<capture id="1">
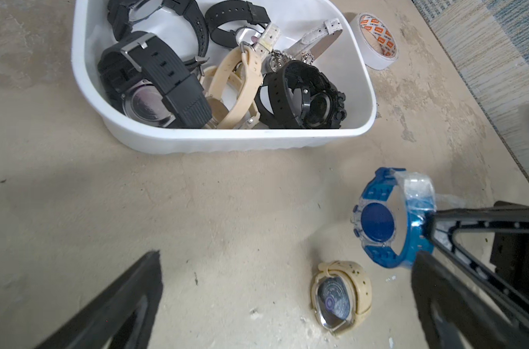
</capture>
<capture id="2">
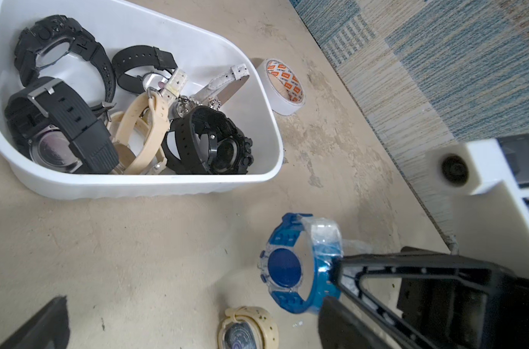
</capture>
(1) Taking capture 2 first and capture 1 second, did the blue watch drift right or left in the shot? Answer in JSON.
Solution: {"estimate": "right"}
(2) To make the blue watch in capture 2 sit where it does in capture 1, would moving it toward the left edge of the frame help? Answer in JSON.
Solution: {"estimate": "no"}
